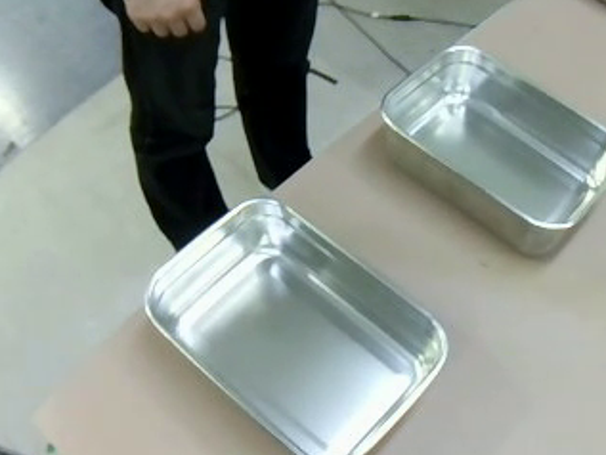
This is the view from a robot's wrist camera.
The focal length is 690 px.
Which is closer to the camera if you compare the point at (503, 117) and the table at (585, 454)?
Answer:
The table at (585, 454) is closer to the camera.
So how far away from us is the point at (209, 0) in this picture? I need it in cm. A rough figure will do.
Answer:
That's 94cm.
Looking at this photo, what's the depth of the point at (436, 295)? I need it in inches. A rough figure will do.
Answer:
Roughly 20in from the viewpoint.
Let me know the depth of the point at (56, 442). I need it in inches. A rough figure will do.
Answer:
18in or so.
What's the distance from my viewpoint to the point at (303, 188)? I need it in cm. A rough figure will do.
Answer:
It's roughly 58cm from the lens.
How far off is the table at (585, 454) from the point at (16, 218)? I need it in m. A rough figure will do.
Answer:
1.60m
